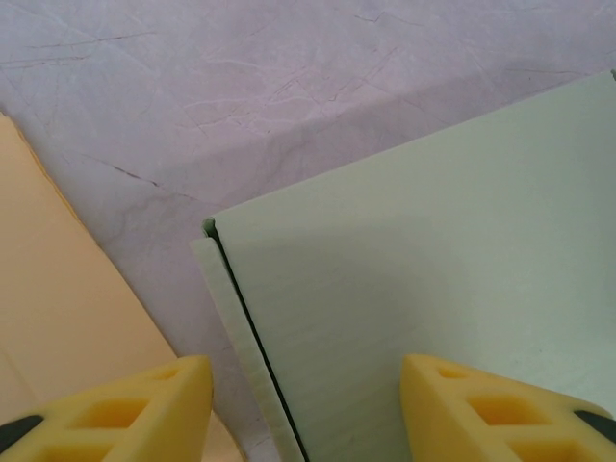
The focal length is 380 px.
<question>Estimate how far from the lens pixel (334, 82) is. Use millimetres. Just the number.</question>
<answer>158</answer>
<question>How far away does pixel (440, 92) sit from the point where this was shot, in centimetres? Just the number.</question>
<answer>16.4</answer>
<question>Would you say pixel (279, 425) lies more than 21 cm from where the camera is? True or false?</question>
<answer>False</answer>
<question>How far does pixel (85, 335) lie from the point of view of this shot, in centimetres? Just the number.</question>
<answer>12.3</answer>
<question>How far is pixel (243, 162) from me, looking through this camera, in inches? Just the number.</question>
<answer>5.7</answer>
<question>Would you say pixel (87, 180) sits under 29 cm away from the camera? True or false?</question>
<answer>True</answer>
